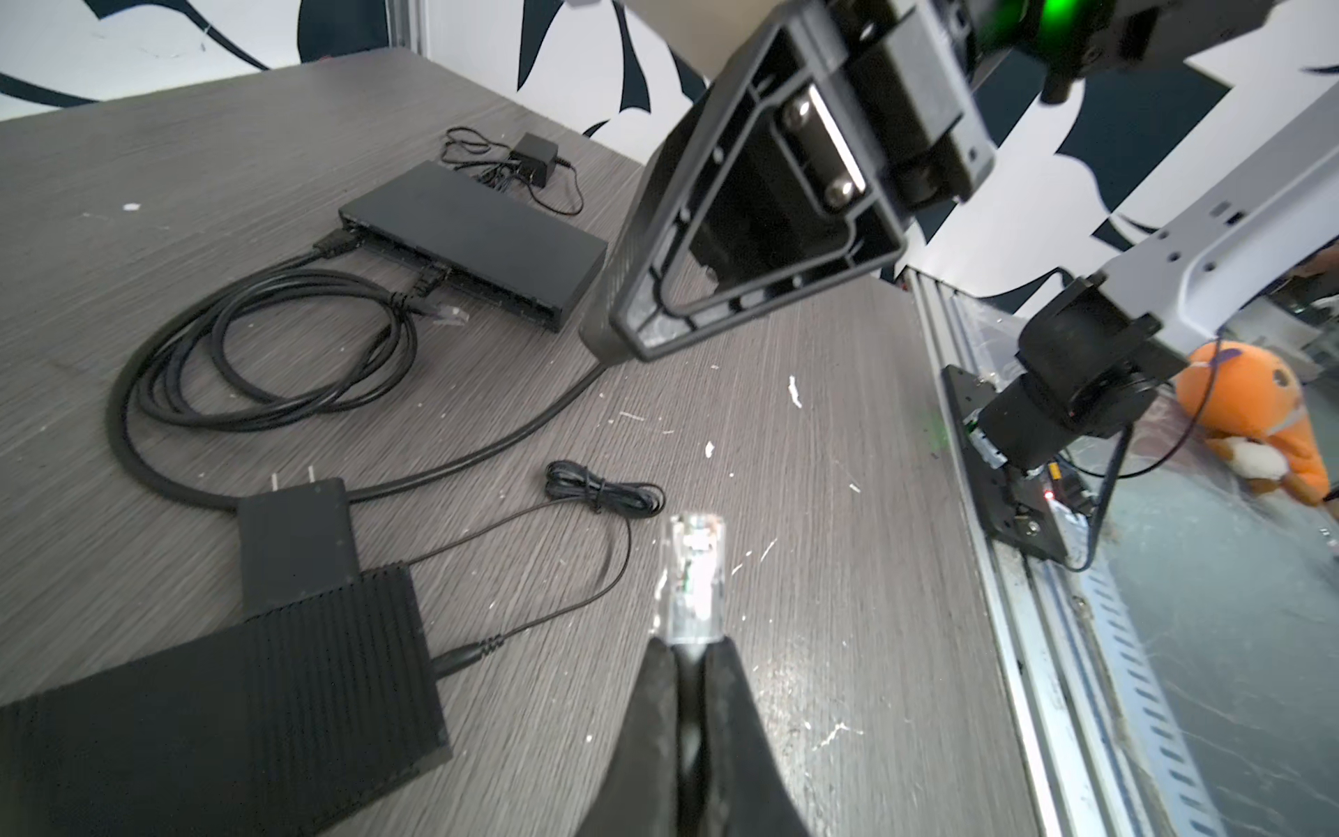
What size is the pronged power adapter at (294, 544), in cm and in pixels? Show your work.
True span ≈ 4.6 cm
Edge pixels: (284, 488), (304, 598)
Apparent span = √((304 − 284)² + (598 − 488)²) = 112 px
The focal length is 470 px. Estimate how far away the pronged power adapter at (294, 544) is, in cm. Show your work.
Distance from the camera = focal length × true span / apparent span = 470 × 4.6 / 112 = 19.3 cm
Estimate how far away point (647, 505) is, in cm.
26.5
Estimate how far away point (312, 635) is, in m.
0.167
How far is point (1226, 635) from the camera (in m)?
0.379
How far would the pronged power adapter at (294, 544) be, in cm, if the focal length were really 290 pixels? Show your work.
Distance from the camera = focal length × true span / apparent span = 290 × 4.6 / 112 = 11.9 cm
